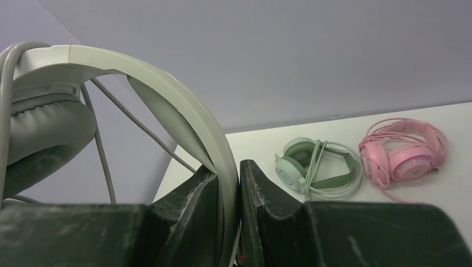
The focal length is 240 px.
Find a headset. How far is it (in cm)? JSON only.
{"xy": [304, 149], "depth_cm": 69.7}
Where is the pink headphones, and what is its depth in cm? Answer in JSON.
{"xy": [403, 164], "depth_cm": 53.8}
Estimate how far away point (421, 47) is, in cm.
56.7
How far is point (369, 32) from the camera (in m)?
0.569
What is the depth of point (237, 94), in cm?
83.6
